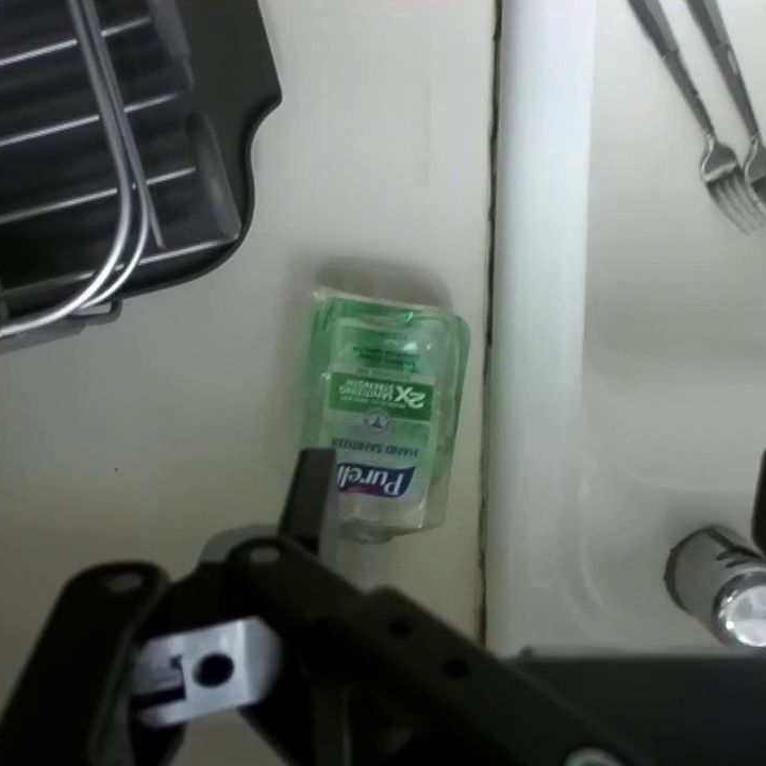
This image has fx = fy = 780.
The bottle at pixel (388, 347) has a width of 6.8 centimetres.
